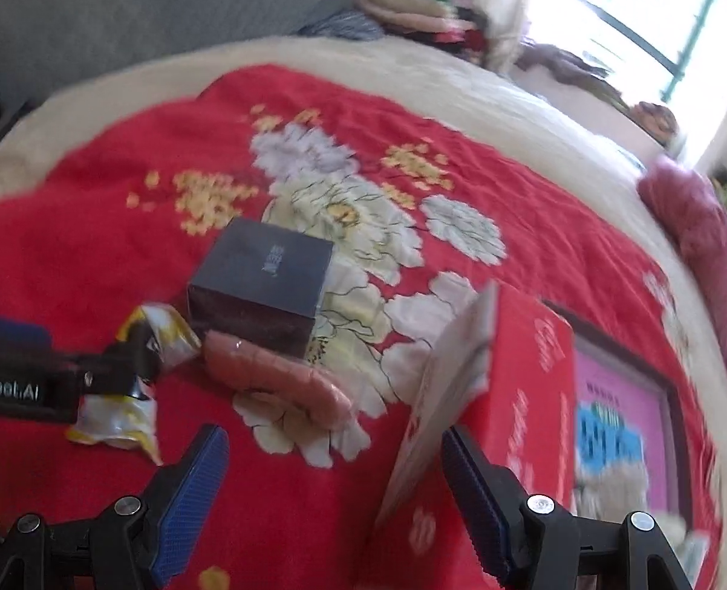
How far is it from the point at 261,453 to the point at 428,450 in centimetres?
9.4

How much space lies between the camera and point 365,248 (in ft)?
1.077

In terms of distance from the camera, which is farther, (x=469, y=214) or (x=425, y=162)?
(x=425, y=162)

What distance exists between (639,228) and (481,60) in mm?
1922

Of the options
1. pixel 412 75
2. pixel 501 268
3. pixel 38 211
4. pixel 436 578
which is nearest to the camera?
pixel 436 578

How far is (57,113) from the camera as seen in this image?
0.370m

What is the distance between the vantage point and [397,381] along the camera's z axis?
0.244 meters

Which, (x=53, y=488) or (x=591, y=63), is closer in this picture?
(x=53, y=488)

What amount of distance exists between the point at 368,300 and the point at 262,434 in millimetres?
131

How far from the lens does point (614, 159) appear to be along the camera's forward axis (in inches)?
46.29

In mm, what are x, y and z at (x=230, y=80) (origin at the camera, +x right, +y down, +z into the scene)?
(-201, -344, 493)

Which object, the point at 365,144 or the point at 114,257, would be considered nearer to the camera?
the point at 114,257

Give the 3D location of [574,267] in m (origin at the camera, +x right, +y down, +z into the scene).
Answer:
(0.277, -0.042, 0.433)

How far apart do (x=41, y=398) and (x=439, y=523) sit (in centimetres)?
14.9

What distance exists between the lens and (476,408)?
15.3 centimetres

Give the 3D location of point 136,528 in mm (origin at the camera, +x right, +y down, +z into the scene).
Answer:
(-49, 50, 58)

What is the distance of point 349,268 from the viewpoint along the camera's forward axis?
302 millimetres

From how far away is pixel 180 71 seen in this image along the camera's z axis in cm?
55.7

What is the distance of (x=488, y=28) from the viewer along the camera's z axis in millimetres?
1894

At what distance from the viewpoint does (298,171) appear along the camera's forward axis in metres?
0.398

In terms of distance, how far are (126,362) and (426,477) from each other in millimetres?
148

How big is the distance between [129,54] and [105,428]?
0.755 meters

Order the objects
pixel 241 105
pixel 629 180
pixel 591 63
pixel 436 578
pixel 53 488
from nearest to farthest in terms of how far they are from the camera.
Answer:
pixel 436 578 → pixel 53 488 → pixel 241 105 → pixel 629 180 → pixel 591 63
